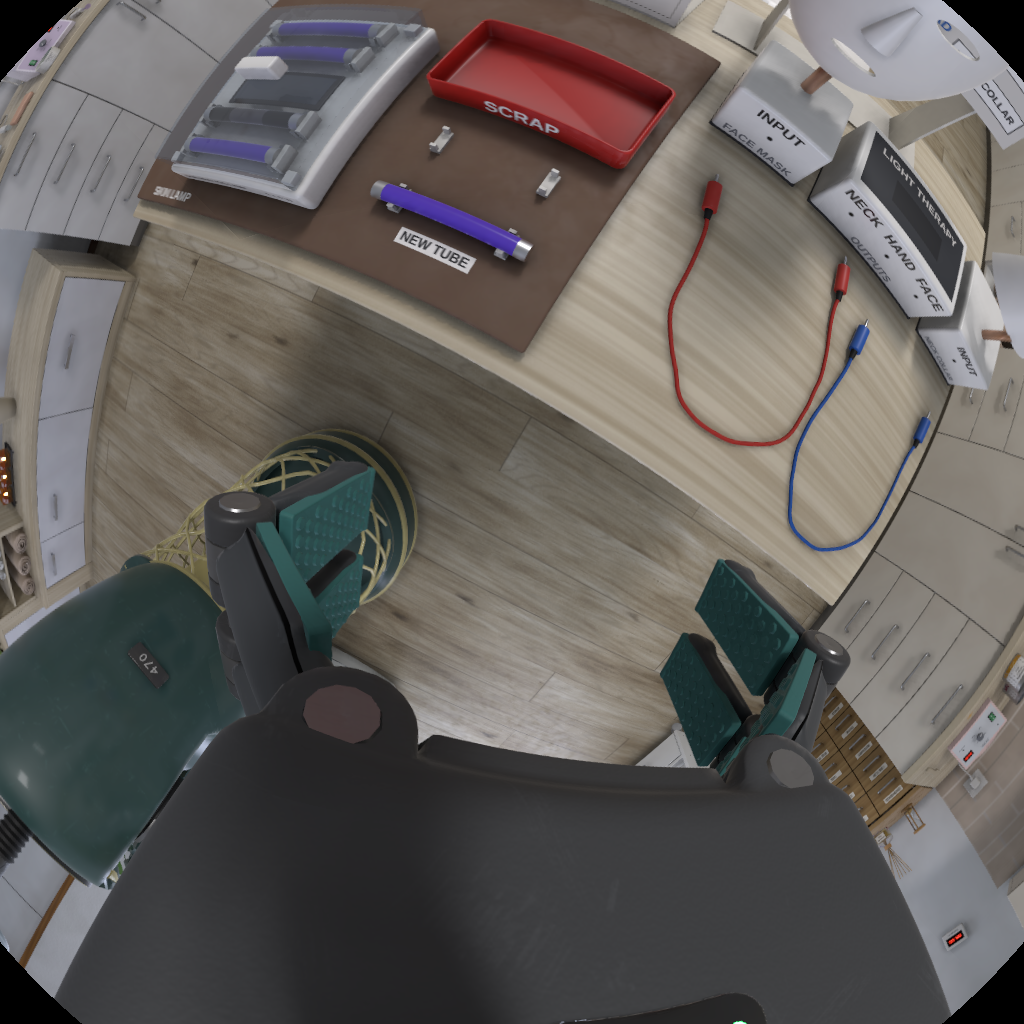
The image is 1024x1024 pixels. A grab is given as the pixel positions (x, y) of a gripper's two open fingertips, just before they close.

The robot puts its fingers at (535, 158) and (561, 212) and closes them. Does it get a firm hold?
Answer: Yes

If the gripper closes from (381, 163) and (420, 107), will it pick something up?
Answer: No

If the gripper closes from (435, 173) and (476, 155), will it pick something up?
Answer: No

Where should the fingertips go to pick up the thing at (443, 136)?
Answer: [[412, 144], [473, 139]]

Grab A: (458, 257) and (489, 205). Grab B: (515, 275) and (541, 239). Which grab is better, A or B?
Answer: A

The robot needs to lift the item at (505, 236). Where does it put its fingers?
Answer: [[438, 238], [462, 202]]

